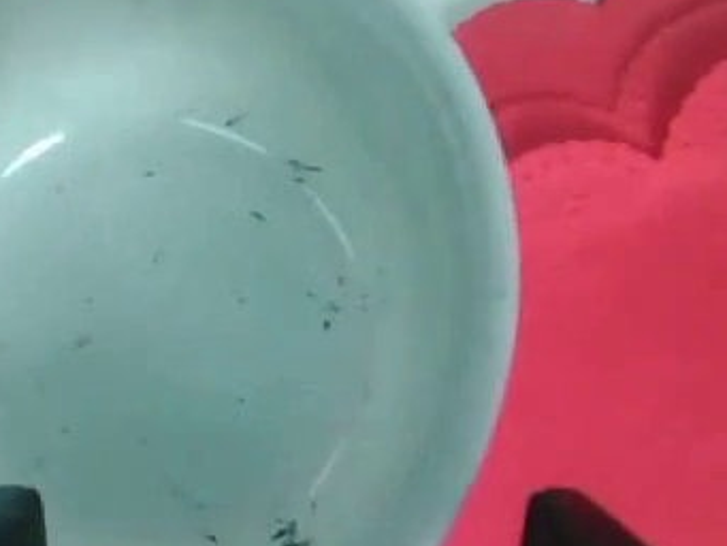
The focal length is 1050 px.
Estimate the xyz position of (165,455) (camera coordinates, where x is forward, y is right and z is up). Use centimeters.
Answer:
(18.1, -3.4, -3.2)

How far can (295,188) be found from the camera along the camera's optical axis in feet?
0.613

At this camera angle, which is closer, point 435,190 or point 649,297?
point 435,190

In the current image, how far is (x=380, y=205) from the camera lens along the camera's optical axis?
0.554ft

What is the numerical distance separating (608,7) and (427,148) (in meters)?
0.070

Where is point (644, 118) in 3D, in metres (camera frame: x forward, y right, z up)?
(0.187, 0.048, 0.027)

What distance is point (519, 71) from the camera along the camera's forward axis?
0.196 meters

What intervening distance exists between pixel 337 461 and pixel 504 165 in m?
0.063

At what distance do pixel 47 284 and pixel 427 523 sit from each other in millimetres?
96

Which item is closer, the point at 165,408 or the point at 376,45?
the point at 376,45

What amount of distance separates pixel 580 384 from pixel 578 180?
3.6 centimetres

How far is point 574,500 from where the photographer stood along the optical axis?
11.5 centimetres

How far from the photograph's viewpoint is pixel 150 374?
18.5cm

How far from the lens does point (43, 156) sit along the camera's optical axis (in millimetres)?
191

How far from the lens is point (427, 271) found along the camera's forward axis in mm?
151

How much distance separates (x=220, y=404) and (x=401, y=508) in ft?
0.195

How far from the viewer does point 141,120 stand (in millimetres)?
192

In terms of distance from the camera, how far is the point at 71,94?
0.612ft

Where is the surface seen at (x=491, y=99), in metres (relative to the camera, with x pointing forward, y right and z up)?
(0.196, 0.023, 0.032)

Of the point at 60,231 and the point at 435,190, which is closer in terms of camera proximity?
the point at 435,190

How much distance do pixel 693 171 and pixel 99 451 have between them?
0.369 ft
